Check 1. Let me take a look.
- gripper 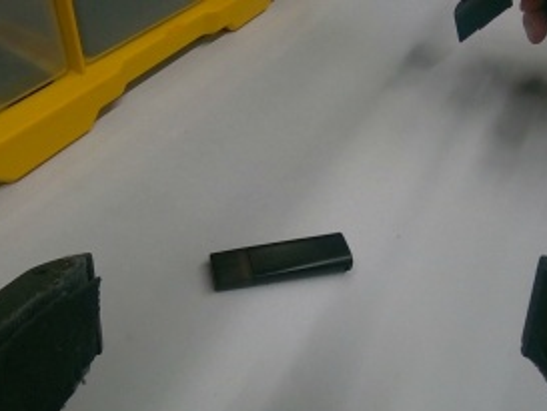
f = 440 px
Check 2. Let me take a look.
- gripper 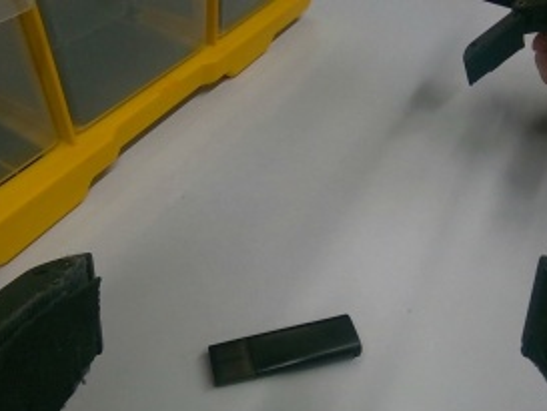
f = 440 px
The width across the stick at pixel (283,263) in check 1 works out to sixteen millimetres.
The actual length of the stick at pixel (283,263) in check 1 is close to sixty-one millimetres.
